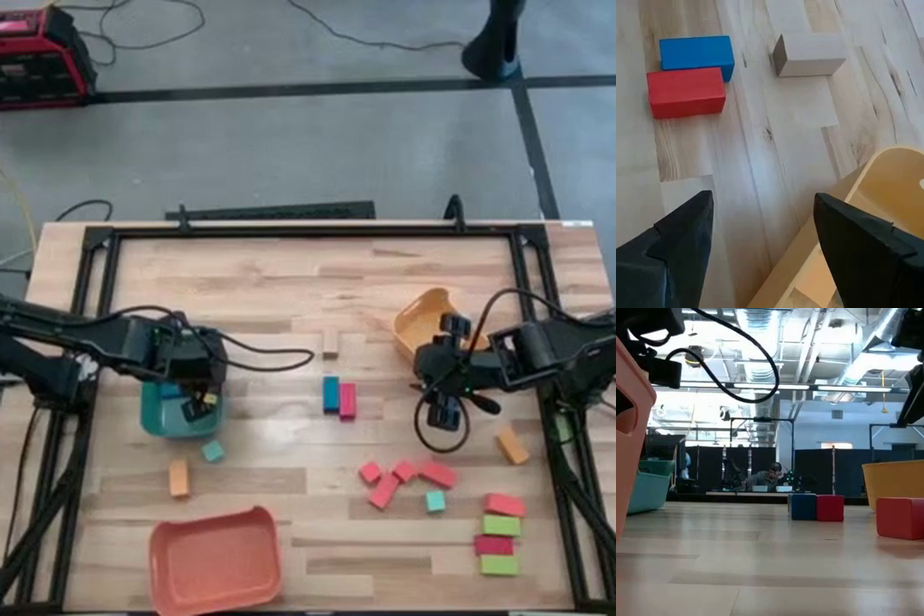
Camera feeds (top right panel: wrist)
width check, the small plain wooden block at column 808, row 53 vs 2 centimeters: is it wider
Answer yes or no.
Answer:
yes
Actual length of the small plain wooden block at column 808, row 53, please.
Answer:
approximately 7 centimeters
